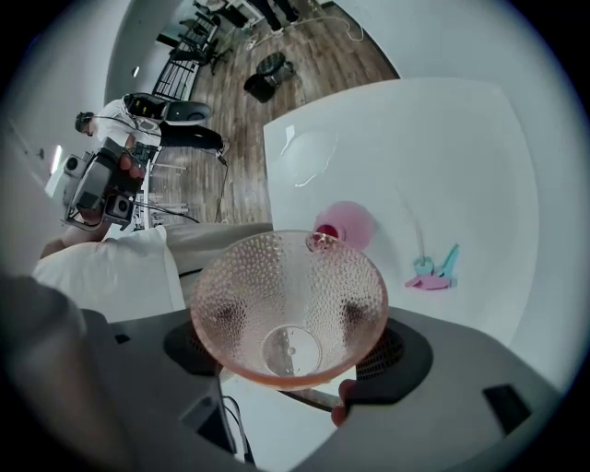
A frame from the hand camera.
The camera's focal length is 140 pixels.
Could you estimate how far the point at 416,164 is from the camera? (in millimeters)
177 millimeters
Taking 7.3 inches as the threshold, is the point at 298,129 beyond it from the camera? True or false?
True
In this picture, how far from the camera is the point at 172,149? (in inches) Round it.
108 inches
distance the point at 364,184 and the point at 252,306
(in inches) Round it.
10 inches
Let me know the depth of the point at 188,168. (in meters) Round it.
2.20 meters
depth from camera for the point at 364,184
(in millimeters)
228 millimeters
